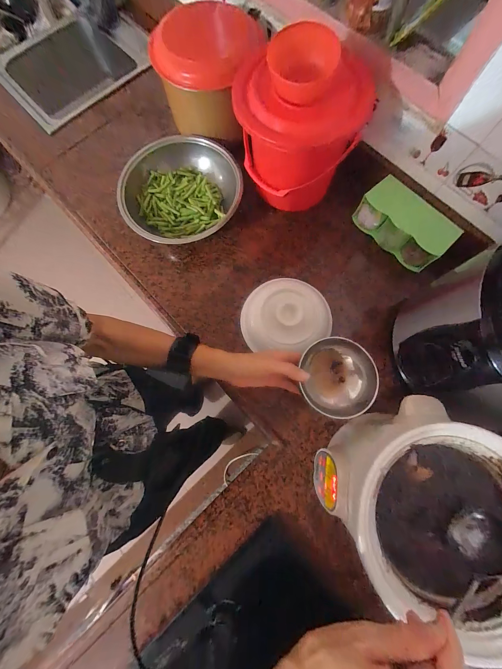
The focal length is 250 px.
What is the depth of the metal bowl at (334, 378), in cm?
40.8
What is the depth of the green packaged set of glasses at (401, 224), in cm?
56.0
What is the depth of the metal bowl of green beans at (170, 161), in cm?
58.9
